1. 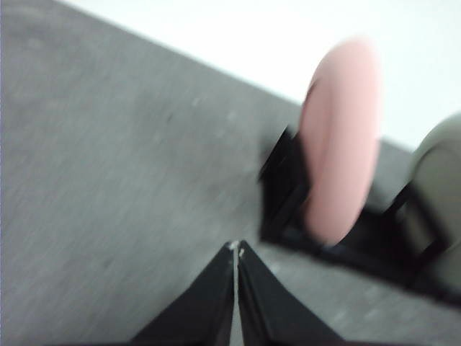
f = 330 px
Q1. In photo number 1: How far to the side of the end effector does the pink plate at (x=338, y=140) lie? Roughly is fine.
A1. Right by 0.08 m

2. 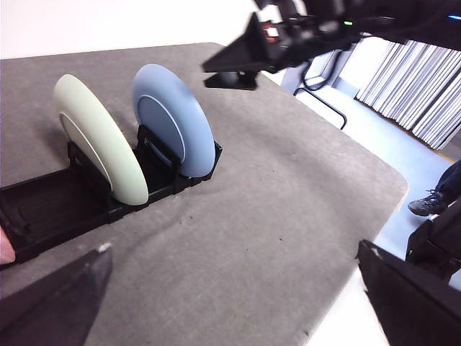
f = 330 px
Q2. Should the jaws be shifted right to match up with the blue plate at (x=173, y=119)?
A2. No

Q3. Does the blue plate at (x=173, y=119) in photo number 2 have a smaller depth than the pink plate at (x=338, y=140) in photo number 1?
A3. No

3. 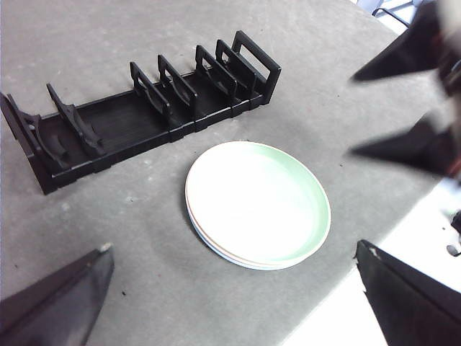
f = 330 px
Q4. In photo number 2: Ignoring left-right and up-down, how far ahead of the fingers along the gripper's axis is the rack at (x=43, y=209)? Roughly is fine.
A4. 0.31 m

